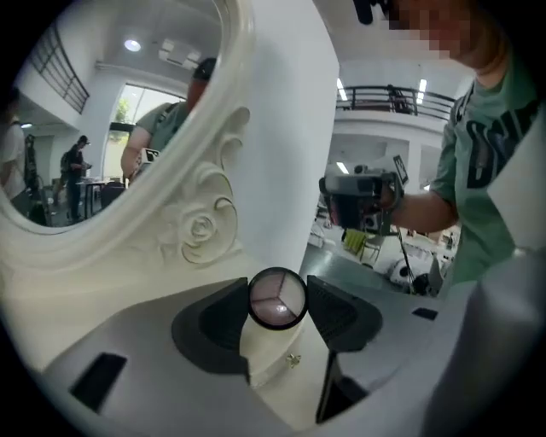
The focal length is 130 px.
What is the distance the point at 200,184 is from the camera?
0.601 feet

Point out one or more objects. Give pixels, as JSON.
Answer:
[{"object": "knob", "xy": [292, 360]}]

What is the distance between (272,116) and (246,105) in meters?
0.083

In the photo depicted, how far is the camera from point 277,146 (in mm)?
336

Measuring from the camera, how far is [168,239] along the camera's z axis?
16.5 centimetres

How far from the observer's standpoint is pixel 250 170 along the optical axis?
29.3 centimetres

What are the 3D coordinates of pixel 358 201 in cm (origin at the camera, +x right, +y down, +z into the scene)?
(14.0, -2.6, 19.3)

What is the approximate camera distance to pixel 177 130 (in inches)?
5.58

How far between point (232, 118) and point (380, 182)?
10.41 inches

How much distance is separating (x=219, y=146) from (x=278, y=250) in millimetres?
427

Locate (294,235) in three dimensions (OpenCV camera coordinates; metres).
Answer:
(0.093, 0.092, 0.600)

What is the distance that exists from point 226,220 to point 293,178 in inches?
11.73

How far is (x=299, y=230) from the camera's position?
24.54 inches

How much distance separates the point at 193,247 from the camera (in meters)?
0.200

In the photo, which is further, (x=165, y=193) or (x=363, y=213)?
(x=363, y=213)

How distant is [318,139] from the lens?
1.734 feet

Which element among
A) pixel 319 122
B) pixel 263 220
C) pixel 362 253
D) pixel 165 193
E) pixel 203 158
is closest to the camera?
pixel 165 193

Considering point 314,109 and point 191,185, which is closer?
point 191,185
